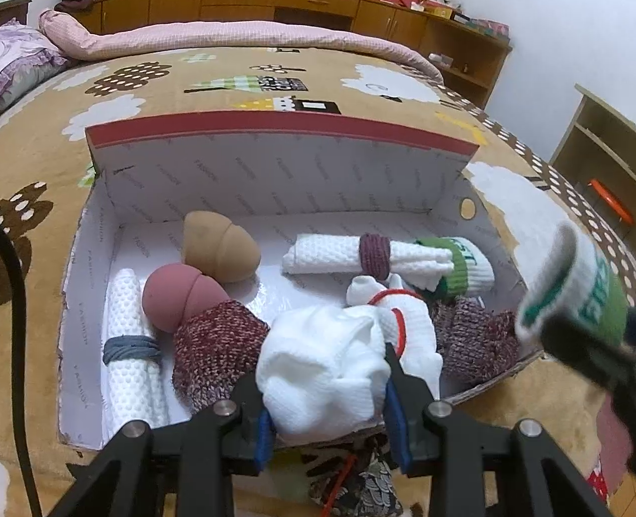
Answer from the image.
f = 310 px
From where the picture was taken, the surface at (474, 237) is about 22.5 cm away.
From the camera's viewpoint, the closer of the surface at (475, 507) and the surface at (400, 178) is the surface at (475, 507).
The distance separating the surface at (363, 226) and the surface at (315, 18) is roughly 230.0 cm.
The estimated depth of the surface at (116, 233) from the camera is 19.2 cm.
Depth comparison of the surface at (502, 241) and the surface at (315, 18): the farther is the surface at (315, 18).
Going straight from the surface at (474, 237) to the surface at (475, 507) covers 22.0 cm.
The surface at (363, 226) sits 24.6 cm from the camera.
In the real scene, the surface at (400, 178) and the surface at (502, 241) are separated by 9.4 cm, point to point.
